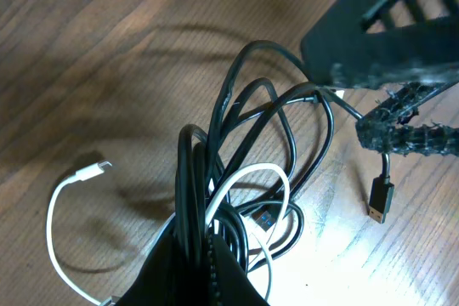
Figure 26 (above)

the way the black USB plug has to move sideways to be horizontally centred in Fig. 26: left.
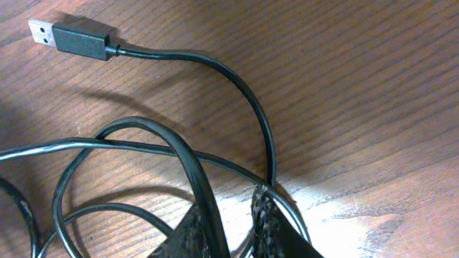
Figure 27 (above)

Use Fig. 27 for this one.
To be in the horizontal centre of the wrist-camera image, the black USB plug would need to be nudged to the right.
